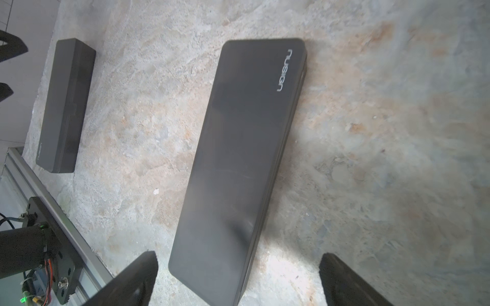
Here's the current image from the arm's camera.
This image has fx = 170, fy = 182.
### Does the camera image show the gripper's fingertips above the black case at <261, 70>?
No.

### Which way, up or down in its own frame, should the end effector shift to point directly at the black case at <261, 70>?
The gripper should go up.

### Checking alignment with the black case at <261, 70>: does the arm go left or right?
The answer is right.

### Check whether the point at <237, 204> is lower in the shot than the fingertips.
No.

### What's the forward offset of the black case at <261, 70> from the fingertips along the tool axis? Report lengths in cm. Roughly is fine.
The black case at <261, 70>: 9 cm.

